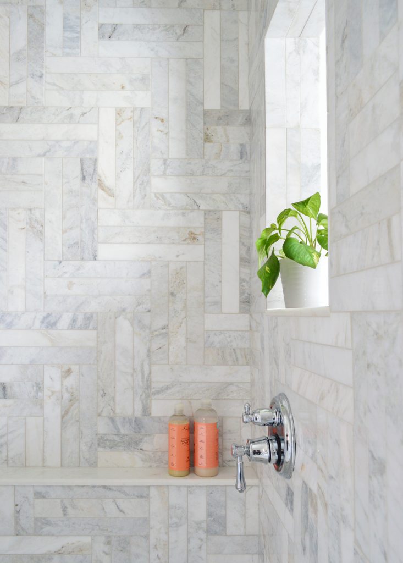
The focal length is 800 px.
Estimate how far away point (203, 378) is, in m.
2.381
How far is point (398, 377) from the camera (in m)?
1.314
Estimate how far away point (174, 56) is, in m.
2.406
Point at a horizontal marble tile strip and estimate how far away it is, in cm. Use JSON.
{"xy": [90, 508], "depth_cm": 224.0}
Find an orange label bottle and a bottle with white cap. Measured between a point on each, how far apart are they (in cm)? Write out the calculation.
Orange label bottle: at (178, 443), depth ≈ 227.5 cm
Bottle with white cap: at (206, 441), depth ≈ 226.1 cm
Offset in the image plane ≈ 7.9 cm
Depth offset = 227.5 − 226.1 = 1.4 cm
Total distance = √(offset in the image plane² + depth offset²) = √(7.9² + 1.4²) = 8.0 cm
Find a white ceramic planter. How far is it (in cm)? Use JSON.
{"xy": [304, 283], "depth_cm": 182.3}
